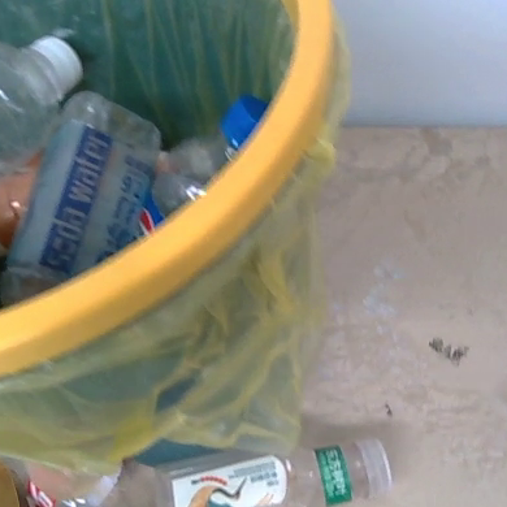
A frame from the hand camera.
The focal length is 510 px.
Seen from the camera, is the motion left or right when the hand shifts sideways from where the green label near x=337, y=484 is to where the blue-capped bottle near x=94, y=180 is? Left.
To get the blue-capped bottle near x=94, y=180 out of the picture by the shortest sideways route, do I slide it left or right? Left.
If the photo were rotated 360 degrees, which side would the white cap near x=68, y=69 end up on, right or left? Left.
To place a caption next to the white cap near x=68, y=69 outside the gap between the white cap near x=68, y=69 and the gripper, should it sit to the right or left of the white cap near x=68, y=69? Left.
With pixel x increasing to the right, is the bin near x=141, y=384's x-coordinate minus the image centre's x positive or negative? Negative.
